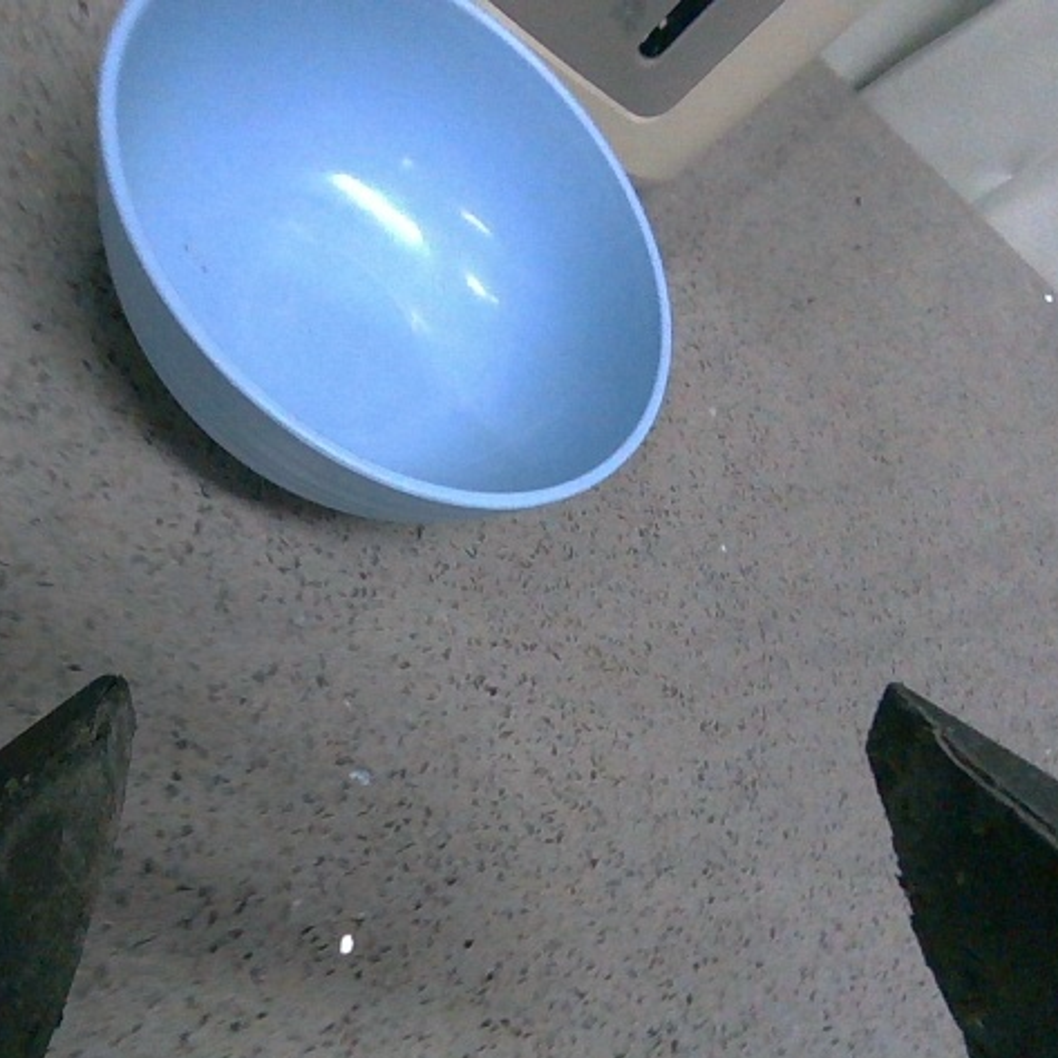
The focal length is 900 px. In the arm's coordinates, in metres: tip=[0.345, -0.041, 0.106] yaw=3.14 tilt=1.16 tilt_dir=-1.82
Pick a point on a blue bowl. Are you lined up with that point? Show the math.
Blue bowl: pixel (383, 258)
Where the gripper would land if lowered straight down: (197, 881)
Offset right in the image: about 0.021 m
Offset up in the image: about 0.166 m
Image right, in the arm's axes = (cos(yaw), sin(yaw)) = (cos(3.14), sin(3.14)) = (-1.000, 0.002)
Image up, in the arm's axes = (-sin(yaw), cos(yaw)) = (-0.002, -1.000)
Move = offset right * image right + offset up * image up = 0.021 * (-1.000, 0.002) + 0.166 * (-0.002, -1.000) = (-0.021, -0.166) m
Goal = tip + move = (0.345, -0.041) + (-0.021, -0.166) = (0.324, -0.207) m
Distance to move = sqrt((-0.021)^2 + (-0.166)^2) = 0.167 m
Lined up (within 0.02 m)? 0.167 >= 0.02, so no
